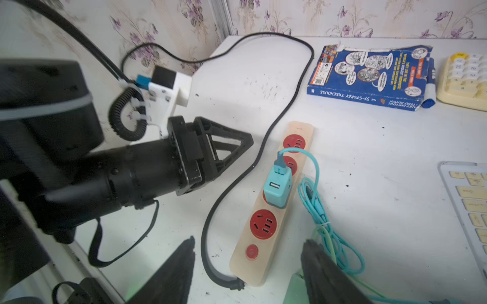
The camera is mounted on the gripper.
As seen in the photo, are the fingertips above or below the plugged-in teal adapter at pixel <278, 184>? Below
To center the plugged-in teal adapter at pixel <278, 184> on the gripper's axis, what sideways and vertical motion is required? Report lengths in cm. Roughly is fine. 4 cm right; 4 cm down
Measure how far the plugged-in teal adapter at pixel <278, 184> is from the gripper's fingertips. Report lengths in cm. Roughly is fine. About 12 cm
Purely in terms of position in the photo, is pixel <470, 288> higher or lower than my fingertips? Lower
